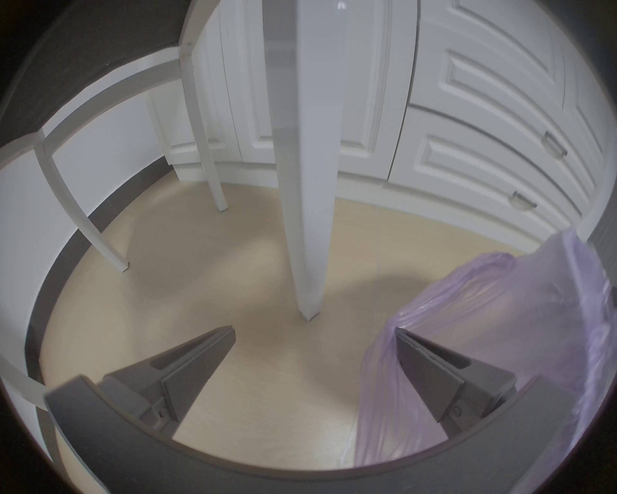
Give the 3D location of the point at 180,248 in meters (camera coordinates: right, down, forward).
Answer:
(-0.312, 0.001, 0.344)

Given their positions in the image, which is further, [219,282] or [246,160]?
[246,160]

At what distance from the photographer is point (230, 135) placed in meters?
0.380

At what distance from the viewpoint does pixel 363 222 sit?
390 millimetres

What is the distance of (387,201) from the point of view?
40.9cm

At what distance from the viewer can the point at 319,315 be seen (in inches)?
9.82

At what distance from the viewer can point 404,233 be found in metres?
0.366

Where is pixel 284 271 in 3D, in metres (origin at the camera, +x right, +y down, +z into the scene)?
(-0.045, 0.044, 0.303)

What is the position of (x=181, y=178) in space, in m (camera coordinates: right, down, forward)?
(-0.545, -0.298, 0.573)

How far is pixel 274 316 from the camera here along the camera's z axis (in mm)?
248

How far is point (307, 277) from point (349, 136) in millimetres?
331

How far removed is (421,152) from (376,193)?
15.1 centimetres

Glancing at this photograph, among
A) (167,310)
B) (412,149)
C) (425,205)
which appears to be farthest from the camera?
(425,205)

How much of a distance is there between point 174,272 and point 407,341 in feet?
1.344

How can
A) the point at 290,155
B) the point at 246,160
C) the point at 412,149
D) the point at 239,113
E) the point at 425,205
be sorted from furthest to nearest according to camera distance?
the point at 246,160 → the point at 425,205 → the point at 239,113 → the point at 412,149 → the point at 290,155

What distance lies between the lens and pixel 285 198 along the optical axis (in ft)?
0.316

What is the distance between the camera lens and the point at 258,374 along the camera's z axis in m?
0.192

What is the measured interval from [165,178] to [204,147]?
0.618 m

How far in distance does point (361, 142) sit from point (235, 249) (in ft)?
1.177

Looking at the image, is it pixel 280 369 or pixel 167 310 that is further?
pixel 167 310

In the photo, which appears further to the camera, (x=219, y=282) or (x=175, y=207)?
(x=175, y=207)

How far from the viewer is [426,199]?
0.364 meters

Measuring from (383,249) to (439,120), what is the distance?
29.4 centimetres
